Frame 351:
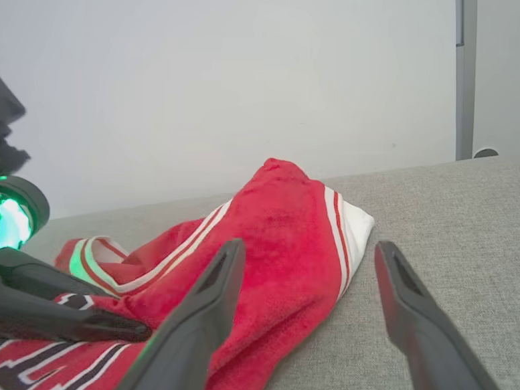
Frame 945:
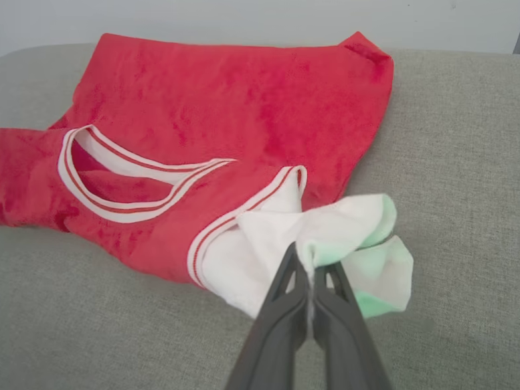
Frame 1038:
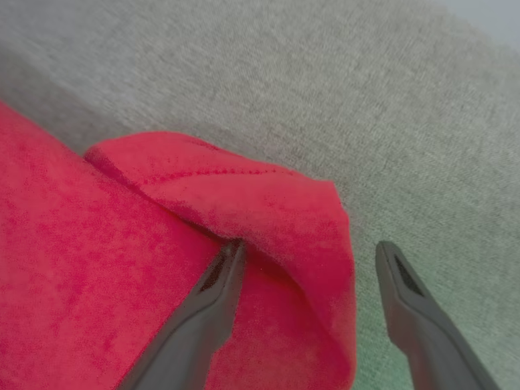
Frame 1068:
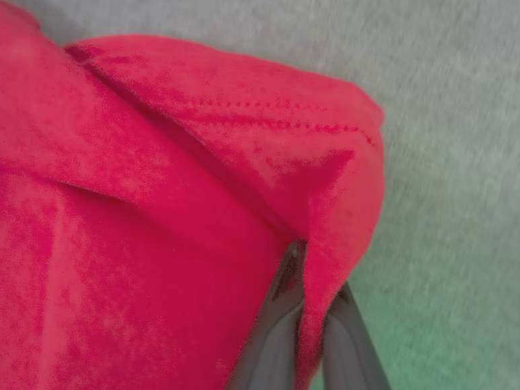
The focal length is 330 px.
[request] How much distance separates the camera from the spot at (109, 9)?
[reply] 12.2 cm.
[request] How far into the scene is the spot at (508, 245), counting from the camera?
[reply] 11.2 cm.
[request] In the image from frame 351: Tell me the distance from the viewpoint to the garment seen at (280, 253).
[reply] 19.8 cm.
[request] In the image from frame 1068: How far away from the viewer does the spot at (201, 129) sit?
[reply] 11.0 cm.
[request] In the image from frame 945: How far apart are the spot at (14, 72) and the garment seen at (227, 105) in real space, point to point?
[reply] 45.6 cm.
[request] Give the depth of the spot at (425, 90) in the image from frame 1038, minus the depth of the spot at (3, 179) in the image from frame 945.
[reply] -14.5 cm.
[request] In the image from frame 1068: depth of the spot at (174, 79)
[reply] 11.6 cm.
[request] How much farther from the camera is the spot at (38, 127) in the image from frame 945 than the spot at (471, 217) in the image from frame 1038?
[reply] 27.4 cm.
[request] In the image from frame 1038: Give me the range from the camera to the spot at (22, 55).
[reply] 13.8 cm.
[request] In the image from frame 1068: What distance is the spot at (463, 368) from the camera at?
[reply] 11.1 cm.
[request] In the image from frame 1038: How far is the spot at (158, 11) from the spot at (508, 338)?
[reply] 20.5 cm.
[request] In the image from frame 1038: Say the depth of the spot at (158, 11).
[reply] 14.2 cm.
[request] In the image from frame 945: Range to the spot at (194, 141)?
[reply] 27.9 cm.
